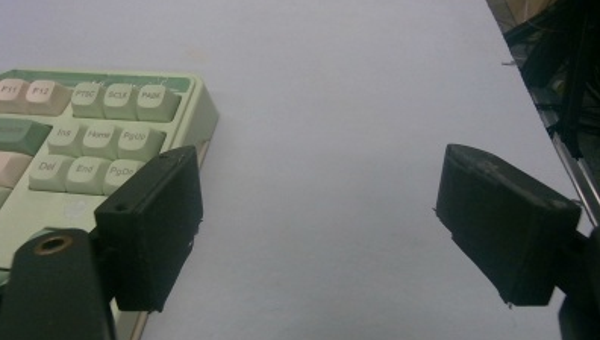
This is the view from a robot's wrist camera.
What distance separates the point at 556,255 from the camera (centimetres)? 6.9 centimetres
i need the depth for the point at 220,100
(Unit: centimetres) 23.0 centimetres
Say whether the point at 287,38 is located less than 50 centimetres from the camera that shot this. yes
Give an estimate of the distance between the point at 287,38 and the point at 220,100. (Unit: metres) 0.088 metres
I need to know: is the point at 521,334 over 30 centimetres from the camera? no
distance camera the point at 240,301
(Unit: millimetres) 151 millimetres
